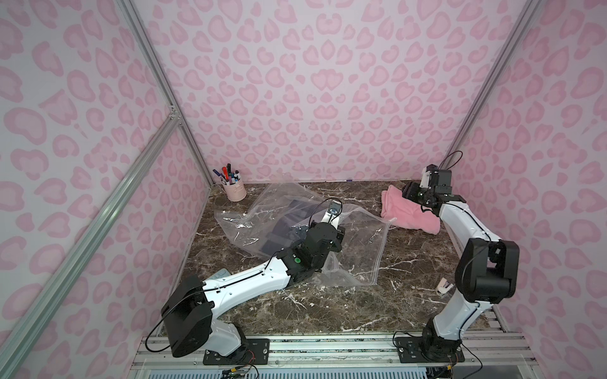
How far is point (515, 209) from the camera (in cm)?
80.9
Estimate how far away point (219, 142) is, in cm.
109.3
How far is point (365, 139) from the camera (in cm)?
108.4
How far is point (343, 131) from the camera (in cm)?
106.1
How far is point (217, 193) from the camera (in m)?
1.199
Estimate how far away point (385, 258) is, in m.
0.958
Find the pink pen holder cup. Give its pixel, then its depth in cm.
(237, 191), 110.4 cm
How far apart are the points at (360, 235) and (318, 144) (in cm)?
45.7
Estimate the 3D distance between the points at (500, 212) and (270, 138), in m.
0.969
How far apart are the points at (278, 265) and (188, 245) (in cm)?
70.0
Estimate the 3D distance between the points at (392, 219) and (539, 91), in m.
0.584
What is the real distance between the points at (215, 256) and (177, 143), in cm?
50.2
